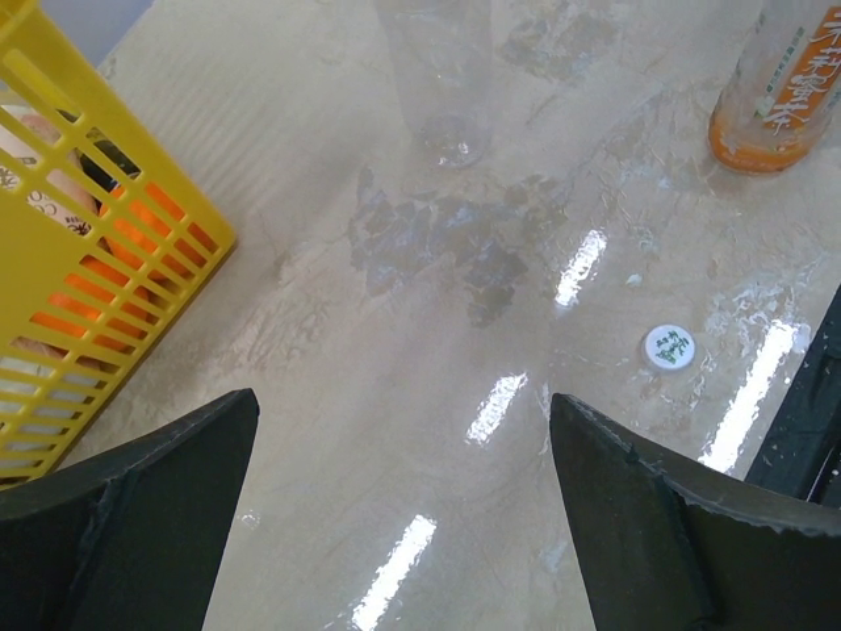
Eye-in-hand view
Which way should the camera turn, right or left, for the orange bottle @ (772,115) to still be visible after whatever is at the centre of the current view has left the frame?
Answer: right
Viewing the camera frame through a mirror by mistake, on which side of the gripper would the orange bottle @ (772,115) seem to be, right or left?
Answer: left
